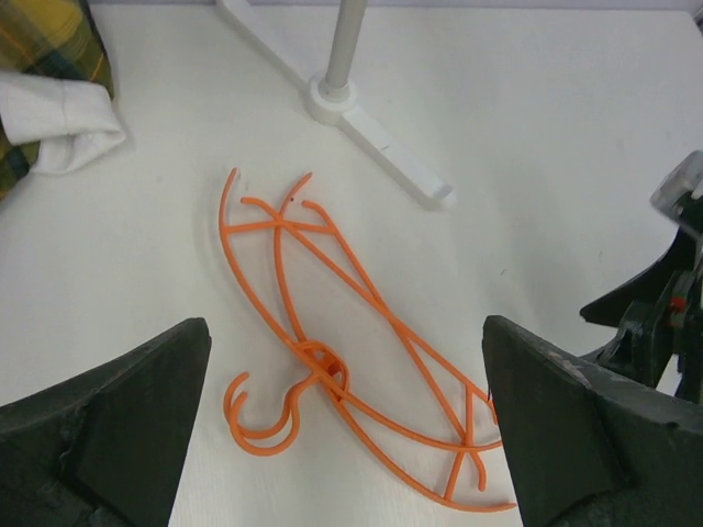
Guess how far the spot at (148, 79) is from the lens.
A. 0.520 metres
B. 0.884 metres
A

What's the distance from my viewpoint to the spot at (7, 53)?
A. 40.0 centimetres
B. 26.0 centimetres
A

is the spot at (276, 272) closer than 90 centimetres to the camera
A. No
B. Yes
B

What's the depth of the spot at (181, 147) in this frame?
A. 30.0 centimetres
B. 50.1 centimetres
B

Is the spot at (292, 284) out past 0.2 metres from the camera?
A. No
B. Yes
B

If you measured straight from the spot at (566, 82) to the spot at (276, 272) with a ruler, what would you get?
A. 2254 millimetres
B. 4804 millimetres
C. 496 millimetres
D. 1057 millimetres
C

